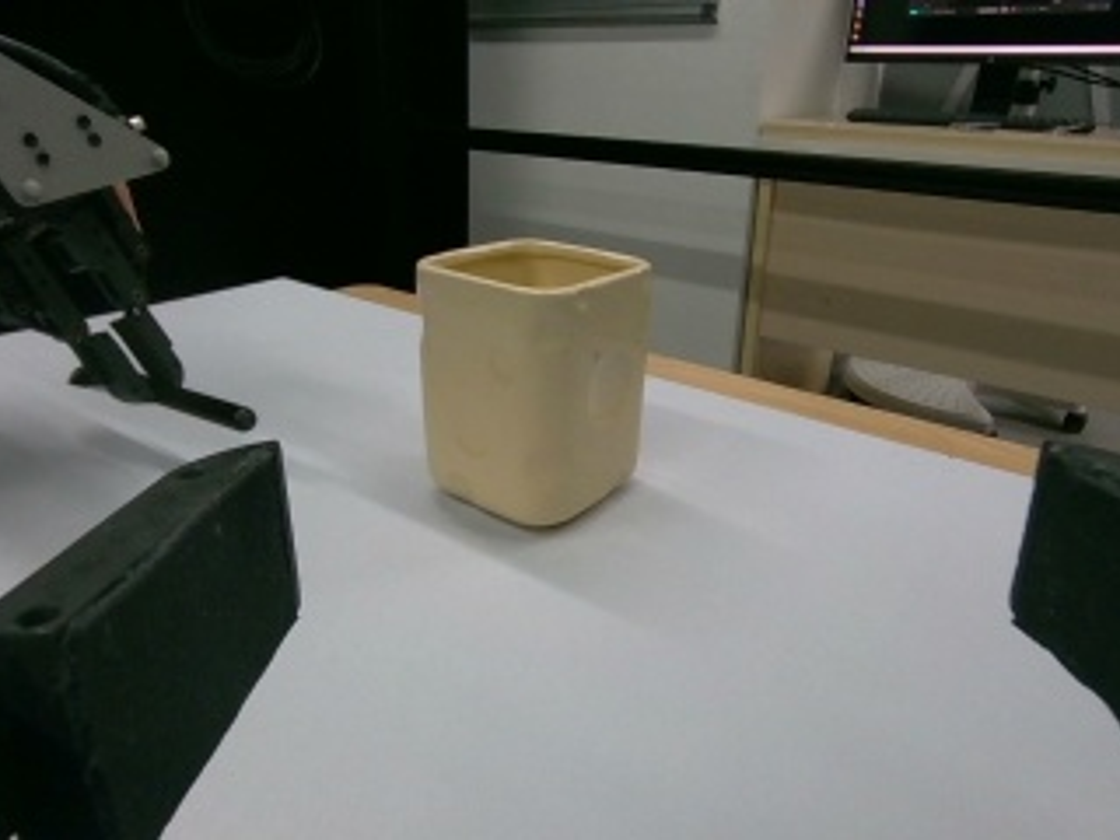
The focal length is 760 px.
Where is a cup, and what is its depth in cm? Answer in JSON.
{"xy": [533, 376], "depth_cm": 29.5}
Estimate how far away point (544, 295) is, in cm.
28.3
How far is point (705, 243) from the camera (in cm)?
156.7
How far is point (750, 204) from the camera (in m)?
1.48
